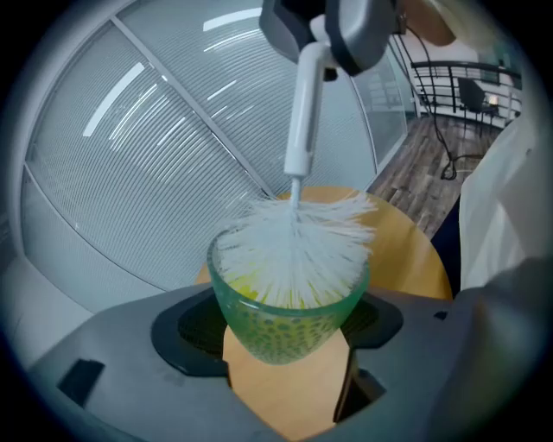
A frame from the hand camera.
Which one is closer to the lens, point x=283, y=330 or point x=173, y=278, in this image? Going with point x=283, y=330.
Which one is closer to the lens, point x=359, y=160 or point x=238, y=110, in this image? Going with point x=238, y=110.
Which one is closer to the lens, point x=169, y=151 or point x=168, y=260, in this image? Going with point x=169, y=151.
